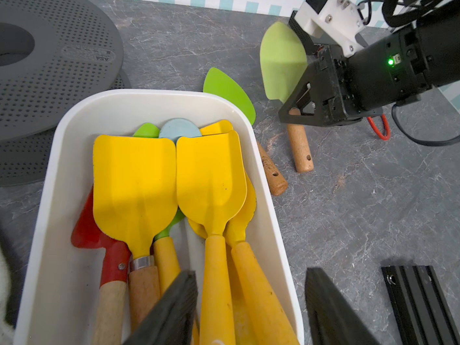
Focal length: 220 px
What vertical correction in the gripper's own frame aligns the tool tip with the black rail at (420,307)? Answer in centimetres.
For the arm to point straight at the black rail at (420,307), its up/down shift in the end effector's frame is 15.4 centimetres down.

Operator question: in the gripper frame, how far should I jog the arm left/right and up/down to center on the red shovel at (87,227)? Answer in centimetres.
Aligning the claw with the red shovel at (87,227) in the tool frame takes 12.6 centimetres to the left and 3.5 centimetres down.

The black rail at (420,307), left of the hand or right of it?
My answer: right.

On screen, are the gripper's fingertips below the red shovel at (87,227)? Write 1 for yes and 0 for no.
1.

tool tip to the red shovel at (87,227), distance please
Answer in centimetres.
roughly 14.8 centimetres

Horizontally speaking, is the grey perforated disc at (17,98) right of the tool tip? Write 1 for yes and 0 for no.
0

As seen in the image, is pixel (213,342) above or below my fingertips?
Pixel (213,342) appears below the fingertips in the image.

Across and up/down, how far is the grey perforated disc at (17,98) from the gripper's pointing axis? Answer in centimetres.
You'd move 18.1 centimetres to the left and 5.0 centimetres up.

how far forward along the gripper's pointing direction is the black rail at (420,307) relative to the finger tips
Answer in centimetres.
Roughly 8.0 centimetres.

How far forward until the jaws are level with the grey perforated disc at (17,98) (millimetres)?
110 millimetres more.

